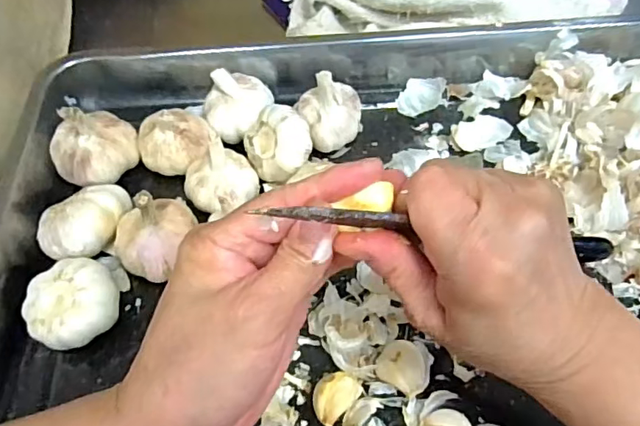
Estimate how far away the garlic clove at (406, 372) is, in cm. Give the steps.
Edge pixels: (381, 352), (429, 382)
Physical size ≈ 3.6 cm
Size in pixels = sqrt((429 - 381)^2 + (382 - 352)^2) = 57 px
Focal length ≈ 520 px
Distance from the camera = focal length * physical size / size in pixels = 520 * 3.6 / 57 = 32.8 cm
